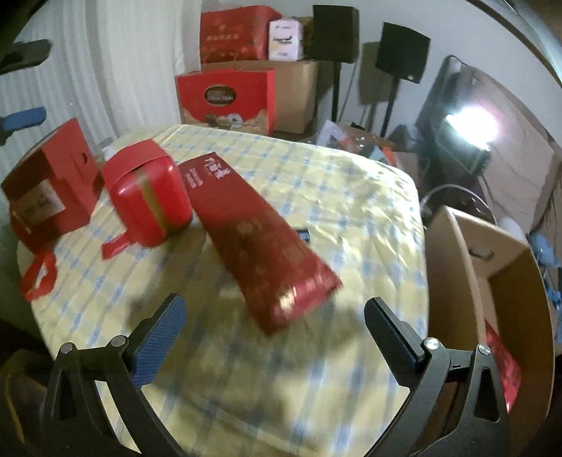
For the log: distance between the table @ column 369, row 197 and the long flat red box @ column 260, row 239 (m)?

It comes to 0.141 m.

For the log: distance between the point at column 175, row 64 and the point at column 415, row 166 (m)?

It comes to 0.894 m.

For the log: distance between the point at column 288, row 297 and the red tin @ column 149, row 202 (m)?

It comes to 0.126 m.

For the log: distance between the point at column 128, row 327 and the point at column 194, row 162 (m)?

It comes to 0.206 m.

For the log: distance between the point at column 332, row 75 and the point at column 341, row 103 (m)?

It comes to 0.164 m.

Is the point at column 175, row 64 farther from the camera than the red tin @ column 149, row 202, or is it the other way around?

The point at column 175, row 64, it's more distant.

